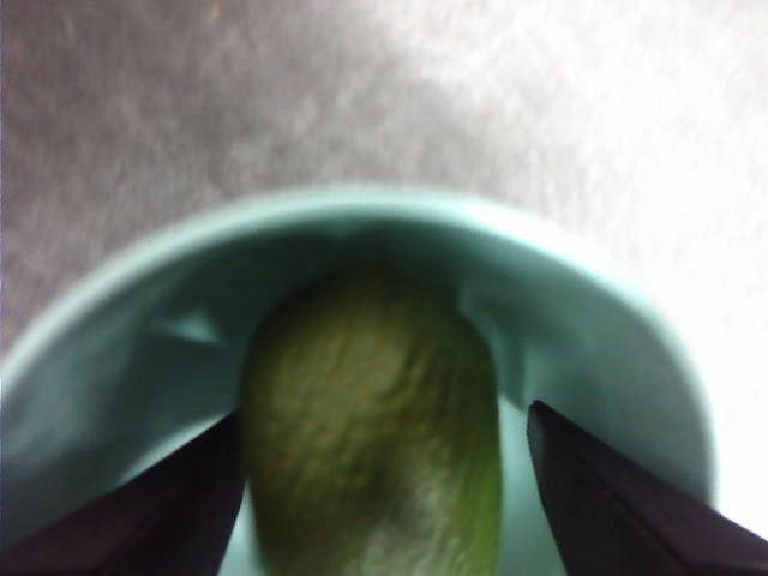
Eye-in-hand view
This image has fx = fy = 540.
Prompt: Left/right offset of the avocado near (372, 420) with respect to the end effector (cm)?
Response: Left 0.4 centimetres

